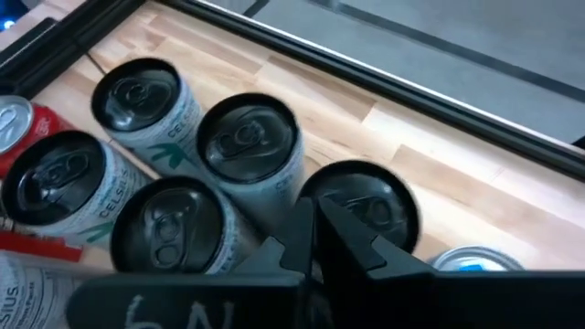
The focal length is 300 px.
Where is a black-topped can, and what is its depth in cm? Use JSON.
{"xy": [249, 133], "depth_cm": 15.3}
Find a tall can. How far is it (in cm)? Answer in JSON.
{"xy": [71, 182], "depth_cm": 15.1}
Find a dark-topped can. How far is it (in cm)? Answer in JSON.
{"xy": [354, 182], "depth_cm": 13.6}
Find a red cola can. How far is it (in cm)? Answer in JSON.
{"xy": [29, 120], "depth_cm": 21.3}
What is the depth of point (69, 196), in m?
0.148
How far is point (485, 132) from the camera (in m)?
0.349
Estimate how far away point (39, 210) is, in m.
0.146
